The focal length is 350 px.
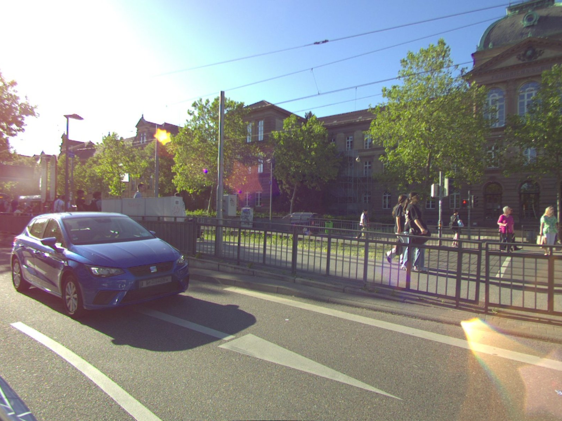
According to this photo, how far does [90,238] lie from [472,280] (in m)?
7.60

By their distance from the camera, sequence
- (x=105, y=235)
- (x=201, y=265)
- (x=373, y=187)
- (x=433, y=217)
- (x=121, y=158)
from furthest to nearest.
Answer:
(x=373, y=187) > (x=433, y=217) > (x=121, y=158) > (x=201, y=265) > (x=105, y=235)

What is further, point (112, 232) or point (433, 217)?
point (433, 217)

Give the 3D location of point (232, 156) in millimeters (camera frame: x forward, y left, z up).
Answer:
(42848, 5995, 6381)

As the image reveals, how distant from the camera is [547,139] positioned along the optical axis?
22386 millimetres

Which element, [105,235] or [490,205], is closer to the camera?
[105,235]

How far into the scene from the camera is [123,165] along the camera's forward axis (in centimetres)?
3158

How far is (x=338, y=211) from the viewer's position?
53427mm

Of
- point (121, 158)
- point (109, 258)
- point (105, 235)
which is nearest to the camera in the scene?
point (109, 258)

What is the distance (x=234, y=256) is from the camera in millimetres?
8934

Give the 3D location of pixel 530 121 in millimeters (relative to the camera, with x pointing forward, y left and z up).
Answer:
(20955, -14706, 5079)

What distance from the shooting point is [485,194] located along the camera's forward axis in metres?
43.2

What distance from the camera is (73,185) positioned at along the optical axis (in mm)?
59181

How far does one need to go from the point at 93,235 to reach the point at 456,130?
2410cm

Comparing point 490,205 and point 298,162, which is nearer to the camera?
point 298,162

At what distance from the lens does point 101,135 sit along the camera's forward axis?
86.7ft

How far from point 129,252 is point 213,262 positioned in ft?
8.78

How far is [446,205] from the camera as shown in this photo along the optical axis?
4832 centimetres

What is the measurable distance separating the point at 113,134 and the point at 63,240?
30250mm

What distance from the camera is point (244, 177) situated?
4342cm

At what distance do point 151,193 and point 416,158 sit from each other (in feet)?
168

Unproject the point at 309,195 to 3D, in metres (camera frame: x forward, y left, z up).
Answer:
(45.73, -3.66, 1.92)

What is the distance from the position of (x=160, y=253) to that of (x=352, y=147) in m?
53.8
